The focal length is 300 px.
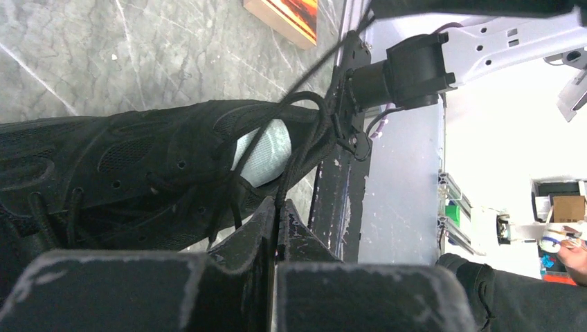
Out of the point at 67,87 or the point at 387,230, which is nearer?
the point at 67,87

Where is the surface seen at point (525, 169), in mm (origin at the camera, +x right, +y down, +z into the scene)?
(1464, 7, 1856)

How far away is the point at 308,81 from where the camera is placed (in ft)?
1.27

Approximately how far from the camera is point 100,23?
21.1cm

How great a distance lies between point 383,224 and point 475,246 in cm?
60.7

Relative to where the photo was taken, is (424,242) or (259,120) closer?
(259,120)

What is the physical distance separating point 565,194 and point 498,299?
194.6cm

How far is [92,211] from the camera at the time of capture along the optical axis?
0.435 ft

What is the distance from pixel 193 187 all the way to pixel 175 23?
18.0 cm

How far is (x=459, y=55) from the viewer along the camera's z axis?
0.34 m

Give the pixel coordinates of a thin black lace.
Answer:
(291,170)

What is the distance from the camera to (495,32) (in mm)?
314

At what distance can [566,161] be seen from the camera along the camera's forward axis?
1.70 metres

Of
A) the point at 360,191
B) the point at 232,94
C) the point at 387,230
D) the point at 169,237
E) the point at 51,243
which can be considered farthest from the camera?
the point at 387,230

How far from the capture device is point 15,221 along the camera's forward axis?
120mm

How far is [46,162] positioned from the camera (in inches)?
5.18

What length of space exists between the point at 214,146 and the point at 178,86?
12.6cm

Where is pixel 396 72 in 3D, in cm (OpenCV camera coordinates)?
(13.5, -12.5, 38.9)
